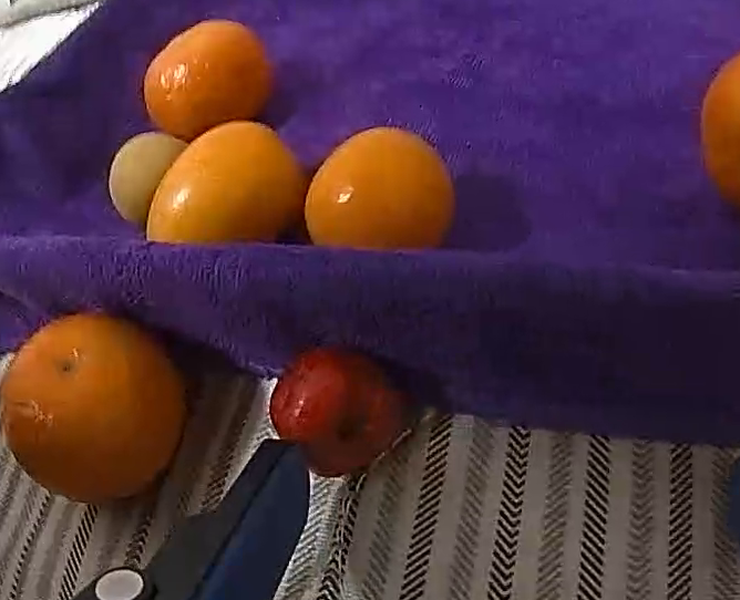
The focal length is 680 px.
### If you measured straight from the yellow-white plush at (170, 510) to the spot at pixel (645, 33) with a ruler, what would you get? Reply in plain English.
This image doesn't seem to have a yellow-white plush in it.

### Can you see the small red fruit? True or false?
True.

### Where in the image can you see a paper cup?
I can't spot any paper cup.

### Find the plush purple towel. Give the pixel, then the depth in centimetres.
(575, 9), 21.0 centimeters

